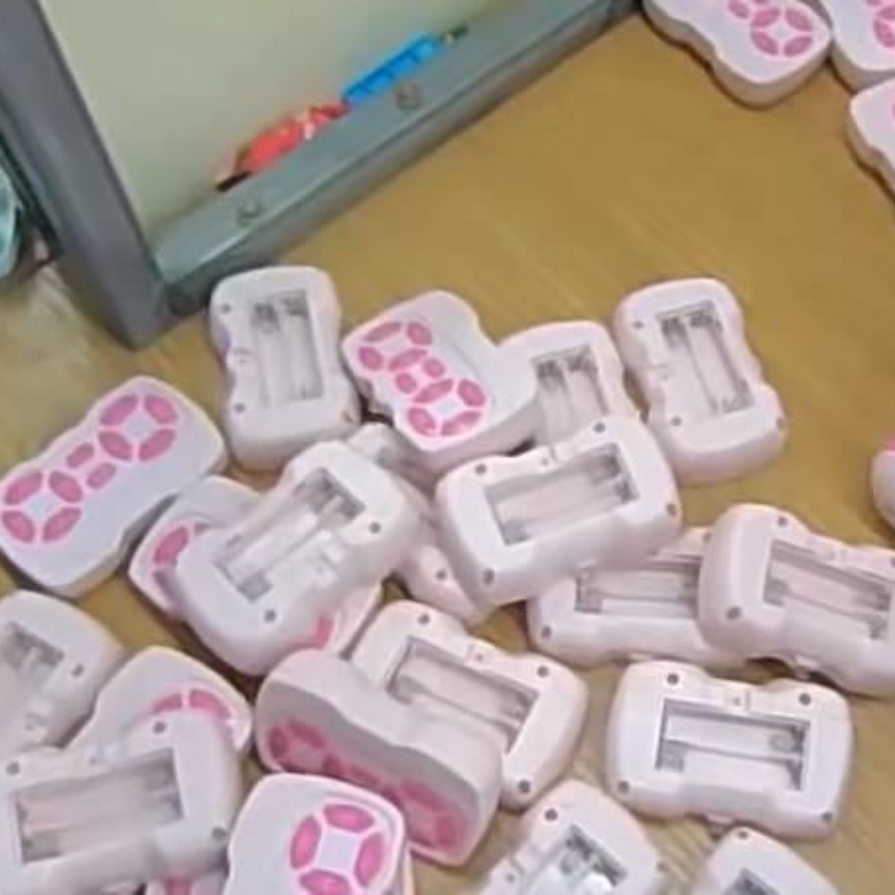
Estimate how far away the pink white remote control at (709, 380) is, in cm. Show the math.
Opposite edges: (658, 282), (740, 474)
Physical size across the view ≈ 8.6 cm
Size in pixels = sqrt((740 - 658)^2 + (474 - 282)^2) = 209 px
Focal length ≈ 1420 px
Depth = focal length * physical size / size in pixels = 1420 * 8.6 / 209 = 58.4 cm
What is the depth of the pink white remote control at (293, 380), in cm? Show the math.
Opposite edges: (244, 272), (282, 467)
Physical size across the view ≈ 8.0 cm
Size in pixels = sqrt((282 - 244)^2 + (467 - 272)^2) = 199 px
Depth = focal length * physical size / size in pixels = 1420 * 8.0 / 199 = 57.1 cm
